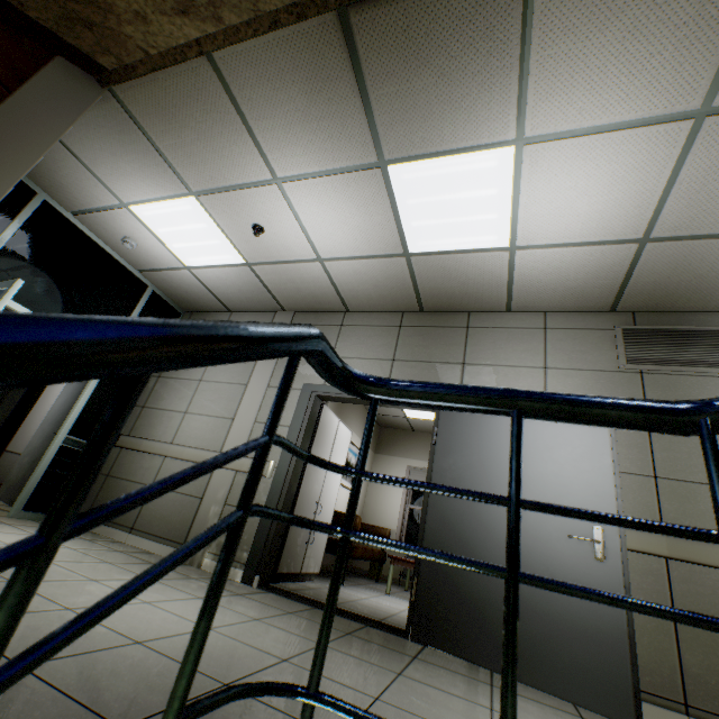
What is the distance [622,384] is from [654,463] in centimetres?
74

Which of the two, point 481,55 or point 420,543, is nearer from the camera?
point 481,55

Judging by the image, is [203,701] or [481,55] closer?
[203,701]

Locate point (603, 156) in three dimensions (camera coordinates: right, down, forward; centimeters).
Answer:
(168, -139, 247)

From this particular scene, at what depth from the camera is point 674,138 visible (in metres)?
2.29

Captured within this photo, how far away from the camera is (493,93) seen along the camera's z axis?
90.2 inches

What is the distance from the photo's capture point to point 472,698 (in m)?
1.98

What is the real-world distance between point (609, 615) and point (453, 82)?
3.56m

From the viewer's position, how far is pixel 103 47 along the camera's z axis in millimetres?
2402

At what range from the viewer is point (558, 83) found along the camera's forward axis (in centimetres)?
217

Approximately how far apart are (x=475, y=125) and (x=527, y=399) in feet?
8.10

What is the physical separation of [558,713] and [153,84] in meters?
4.99

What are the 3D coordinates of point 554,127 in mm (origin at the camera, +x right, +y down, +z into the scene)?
(1292, -1538, 2383)

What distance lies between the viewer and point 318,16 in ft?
7.04

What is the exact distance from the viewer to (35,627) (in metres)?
1.52

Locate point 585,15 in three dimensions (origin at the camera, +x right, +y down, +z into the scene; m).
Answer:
(1.19, -1.81, 1.89)

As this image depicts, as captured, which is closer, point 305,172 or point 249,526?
point 305,172

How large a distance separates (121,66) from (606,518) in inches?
147

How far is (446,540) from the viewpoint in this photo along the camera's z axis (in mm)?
3072

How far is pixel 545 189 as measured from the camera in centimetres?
277

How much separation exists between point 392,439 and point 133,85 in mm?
7951

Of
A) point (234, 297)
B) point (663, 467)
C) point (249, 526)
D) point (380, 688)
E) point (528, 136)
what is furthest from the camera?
point (234, 297)

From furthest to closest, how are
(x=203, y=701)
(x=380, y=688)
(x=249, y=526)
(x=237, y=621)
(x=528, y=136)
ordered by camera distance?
(x=249, y=526)
(x=528, y=136)
(x=237, y=621)
(x=380, y=688)
(x=203, y=701)
